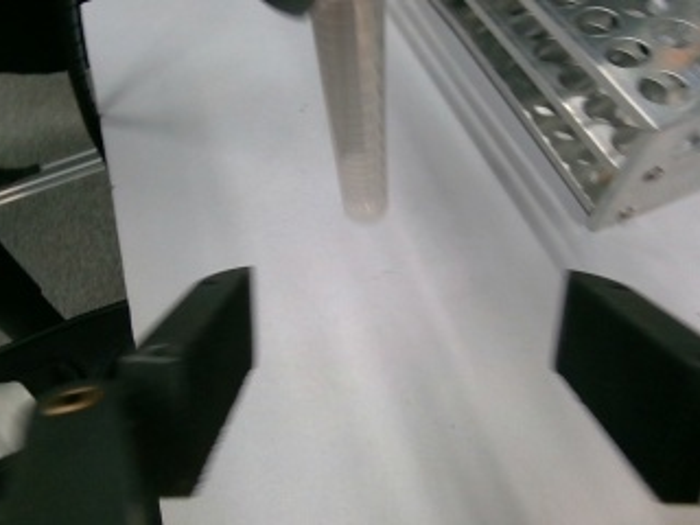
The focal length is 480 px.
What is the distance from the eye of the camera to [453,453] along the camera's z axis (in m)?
0.201

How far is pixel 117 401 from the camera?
65mm

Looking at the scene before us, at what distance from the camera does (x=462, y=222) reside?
25.5cm

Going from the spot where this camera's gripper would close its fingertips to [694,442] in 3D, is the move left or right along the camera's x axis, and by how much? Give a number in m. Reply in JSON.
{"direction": "right", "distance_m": 0.038}

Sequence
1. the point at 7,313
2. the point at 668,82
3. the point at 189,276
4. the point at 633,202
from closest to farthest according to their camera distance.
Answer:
the point at 668,82, the point at 633,202, the point at 189,276, the point at 7,313

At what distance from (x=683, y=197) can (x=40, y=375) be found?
448 mm

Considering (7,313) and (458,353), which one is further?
(7,313)

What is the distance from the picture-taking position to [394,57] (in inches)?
12.62

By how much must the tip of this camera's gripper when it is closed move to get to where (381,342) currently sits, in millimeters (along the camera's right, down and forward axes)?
(4, 32, 117)

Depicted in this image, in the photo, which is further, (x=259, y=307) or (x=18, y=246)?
(x=18, y=246)

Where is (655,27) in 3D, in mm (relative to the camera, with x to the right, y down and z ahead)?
(133, -103, 203)

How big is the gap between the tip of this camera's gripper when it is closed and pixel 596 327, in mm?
44

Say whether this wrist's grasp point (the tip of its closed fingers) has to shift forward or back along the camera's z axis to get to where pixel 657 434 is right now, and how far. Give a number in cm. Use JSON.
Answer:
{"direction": "back", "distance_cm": 4.1}

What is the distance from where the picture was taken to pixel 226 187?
0.286 metres

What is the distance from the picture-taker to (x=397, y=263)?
9.76 inches

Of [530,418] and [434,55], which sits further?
[434,55]

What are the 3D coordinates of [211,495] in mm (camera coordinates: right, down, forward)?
(-60, 101, 207)

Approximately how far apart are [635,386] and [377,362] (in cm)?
15.6

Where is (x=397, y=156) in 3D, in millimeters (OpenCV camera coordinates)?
(28, -63, 280)

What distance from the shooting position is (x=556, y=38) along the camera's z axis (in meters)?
0.214

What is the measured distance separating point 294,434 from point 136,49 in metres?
0.308

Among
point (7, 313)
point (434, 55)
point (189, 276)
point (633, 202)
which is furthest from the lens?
point (7, 313)

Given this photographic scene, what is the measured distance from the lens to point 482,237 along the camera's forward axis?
0.815ft

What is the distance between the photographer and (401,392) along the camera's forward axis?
21.6cm

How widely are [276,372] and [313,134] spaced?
0.150 meters

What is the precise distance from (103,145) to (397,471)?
27.4 cm

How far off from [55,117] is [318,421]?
4.797 ft
